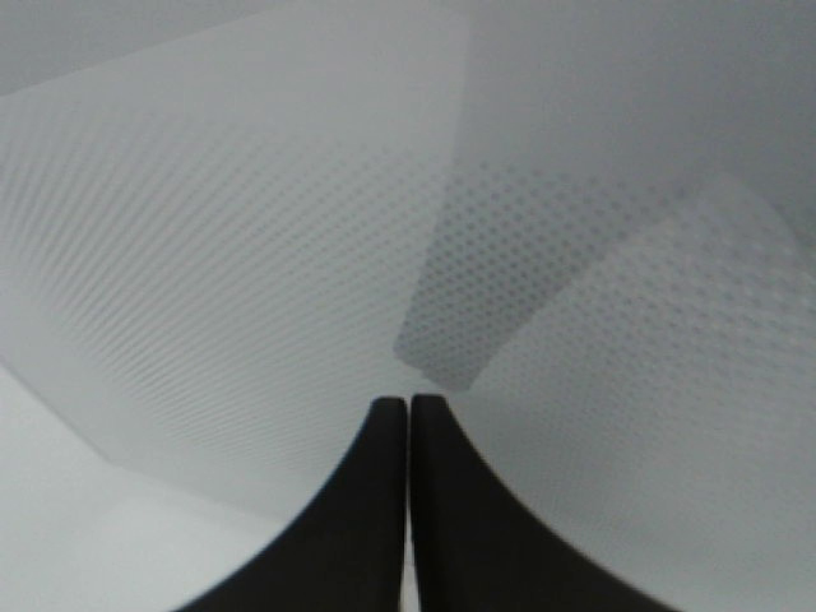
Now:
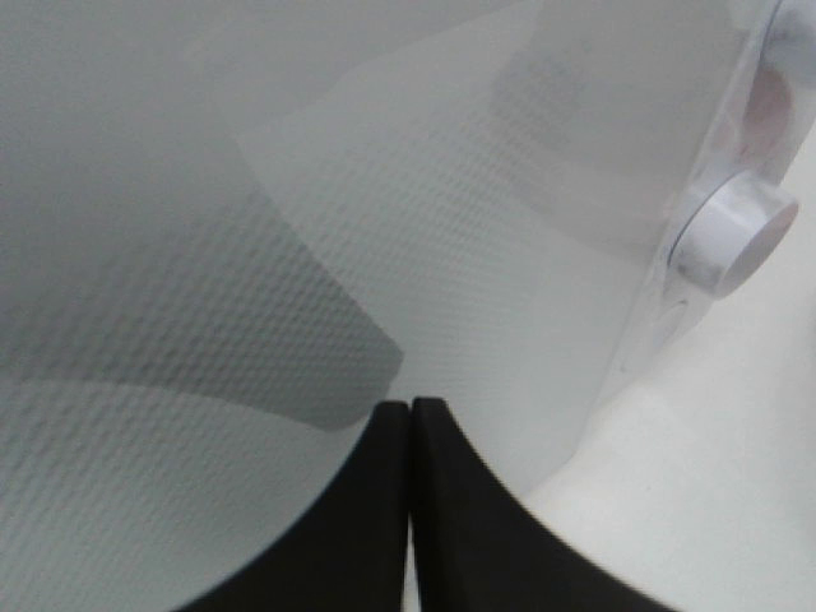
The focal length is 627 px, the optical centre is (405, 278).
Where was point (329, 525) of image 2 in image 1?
on the gripper
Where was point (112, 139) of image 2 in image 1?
out of view
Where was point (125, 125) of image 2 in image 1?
out of view
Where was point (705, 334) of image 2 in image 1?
out of view
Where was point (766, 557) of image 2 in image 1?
out of view
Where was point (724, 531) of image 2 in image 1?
out of view
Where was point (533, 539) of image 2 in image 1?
on the gripper
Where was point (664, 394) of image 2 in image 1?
out of view
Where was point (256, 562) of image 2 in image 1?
on the gripper
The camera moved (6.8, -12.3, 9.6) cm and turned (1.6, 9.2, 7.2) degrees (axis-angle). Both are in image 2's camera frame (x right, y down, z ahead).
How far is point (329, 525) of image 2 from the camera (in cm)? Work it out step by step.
Match in image 1: it moves with the camera, so can't triangulate
Depth by eye ≈ 7.5 cm
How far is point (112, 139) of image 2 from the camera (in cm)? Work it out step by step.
Match in image 1: out of view, so can't triangulate
Depth by eye ≈ 7.7 cm
